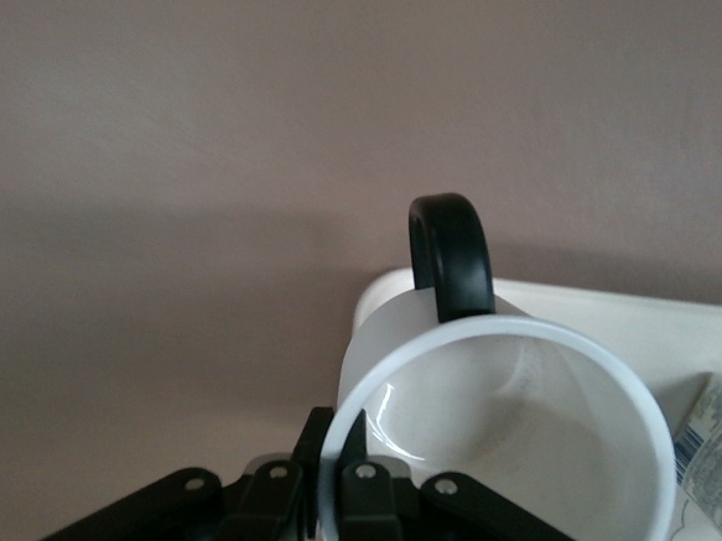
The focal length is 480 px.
Prompt: Please report the distance between the lens and the cup at pixel (510,440). Reply in plain English.
Response: Its depth is about 185 mm.

Prompt: Find the distance between the black handle at pixel (451,254) and the camera. Reply in plain English.
Response: Depth: 128 mm.

Prompt: For the surface at (294,456) and the surface at (42,321), whose distance to the camera is larger? Reply in plain English.
Response: the surface at (42,321)

Prompt: I'd like the distance from the camera to the surface at (476,102). Reply in plain English.
Response: The surface at (476,102) sits about 281 mm away.

Prompt: How far from the camera would you say the surface at (146,194) is? Reply in plain English.
Response: About 298 mm from the camera.

Prompt: I'm wondering how far the cup at pixel (510,440) is from the surface at (146,194). Reply in plain English.
Response: Looks like 249 mm.

Prompt: How far off is the surface at (419,56) from whoever took this picture? Reply in plain English.
Response: 279 mm from the camera.

